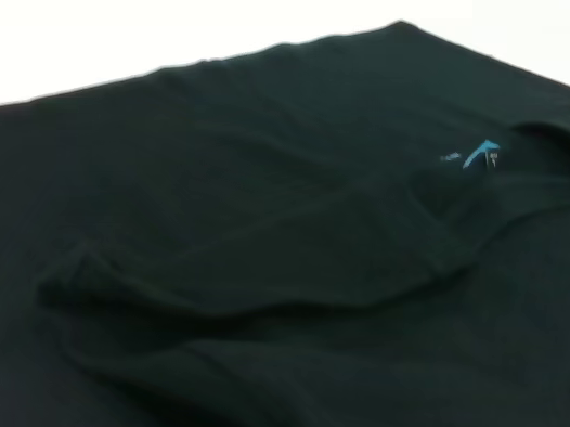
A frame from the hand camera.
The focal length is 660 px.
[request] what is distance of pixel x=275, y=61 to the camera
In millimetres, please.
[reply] About 543 millimetres
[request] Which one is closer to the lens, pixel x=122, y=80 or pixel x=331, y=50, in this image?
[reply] Pixel x=122, y=80
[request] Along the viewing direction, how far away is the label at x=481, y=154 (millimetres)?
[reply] About 451 millimetres
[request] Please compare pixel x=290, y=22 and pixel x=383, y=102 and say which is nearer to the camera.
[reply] Pixel x=383, y=102
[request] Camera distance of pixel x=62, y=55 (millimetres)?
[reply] About 521 millimetres
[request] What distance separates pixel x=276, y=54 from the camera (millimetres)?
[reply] About 553 millimetres
